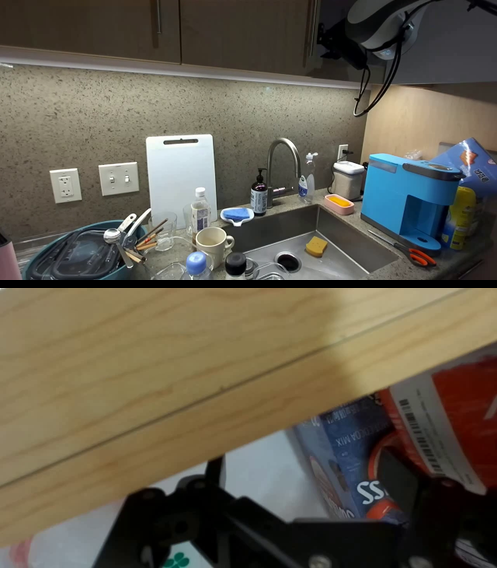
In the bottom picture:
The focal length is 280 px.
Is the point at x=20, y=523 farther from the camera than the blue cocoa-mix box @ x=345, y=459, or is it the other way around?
The blue cocoa-mix box @ x=345, y=459
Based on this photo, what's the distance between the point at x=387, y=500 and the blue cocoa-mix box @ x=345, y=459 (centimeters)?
Approximately 4.3 cm
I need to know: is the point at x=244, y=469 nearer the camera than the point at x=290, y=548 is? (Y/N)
N
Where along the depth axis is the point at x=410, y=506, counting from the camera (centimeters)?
Approximately 12.9 cm
